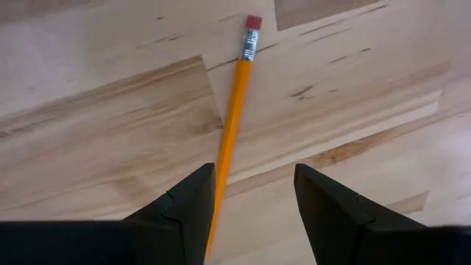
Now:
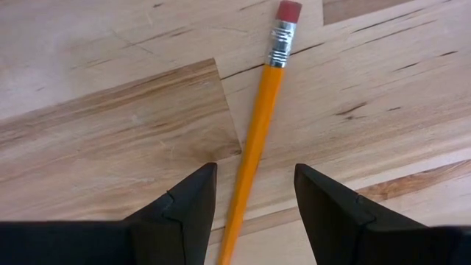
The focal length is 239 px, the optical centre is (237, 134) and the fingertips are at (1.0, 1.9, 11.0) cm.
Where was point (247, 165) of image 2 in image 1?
[228, 139]
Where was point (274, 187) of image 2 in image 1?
[250, 155]
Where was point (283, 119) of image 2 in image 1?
[253, 100]
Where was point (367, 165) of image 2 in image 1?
[318, 135]
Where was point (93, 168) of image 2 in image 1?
[107, 144]
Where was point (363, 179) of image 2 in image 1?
[317, 147]
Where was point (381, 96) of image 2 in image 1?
[323, 80]
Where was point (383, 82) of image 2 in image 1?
[323, 71]
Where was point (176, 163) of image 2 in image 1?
[173, 138]
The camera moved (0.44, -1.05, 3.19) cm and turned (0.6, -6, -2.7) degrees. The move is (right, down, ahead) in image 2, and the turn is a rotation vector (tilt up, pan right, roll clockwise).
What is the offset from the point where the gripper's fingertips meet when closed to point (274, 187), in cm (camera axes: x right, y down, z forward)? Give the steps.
In image 1: (250, 155)
Lens distortion: small
With the camera's turn undone = (250, 155) rotated by (-0.6, 6, 2.7) degrees = (274, 159)
Disparity in y = 159 - 187 = -28 px
Pixels from centre = 159 - 134 = 25 px
Depth = (focal length * move down - pixels from centre * move ahead) / disparity = (239 * (-1.05) - 25 * 3.19) / (-28) = (-250.95 - 79.75) / (-28) = -330.7 / (-28) = 11.8 cm
Right of the camera = (x - centre x) * depth / focal length = (274 - 237) * 11.8 / 239 = 1.8 cm
Down from the camera = (y - centre y) * depth / focal length = (187 - 134) * 11.8 / 239 = 2.6 cm
Offset = (right, down, depth) - fingertips = (1.8, 2.6, 11.8) - (1.0, 1.9, 11.0) = (0.8, 0.7, 0.8) cm
Would the fingertips close on that exact spot? maybe
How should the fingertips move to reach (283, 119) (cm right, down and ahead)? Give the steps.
In image 1: (253, 100)
Lens distortion: small
With the camera's turn undone = (253, 100) rotated by (-0.6, 6, 2.7) degrees = (280, 104)
Disparity in y = 104 - 119 = -15 px
Pixels from centre = 104 - 134 = -30 px
Depth = (focal length * move down - pixels from centre * move ahead) / disparity = (239 * (-1.05) - (-30) * 3.19) / (-15) = (-250.95 - (-95.7)) / (-15) = -155.25 / (-15) = 10.3 cm
Right of the camera = (x - centre x) * depth / focal length = (283 - 237) * 10.3 / 239 = 2.0 cm
Down from the camera = (y - centre y) * depth / focal length = (119 - 134) * 10.3 / 239 = -0.6 cm
Offset = (right, down, depth) - fingertips = (2.0, -0.6, 10.3) - (1.0, 1.9, 11.0) = (1.0, -2.5, -0.7) cm
Would the fingertips close on that exact spot? no
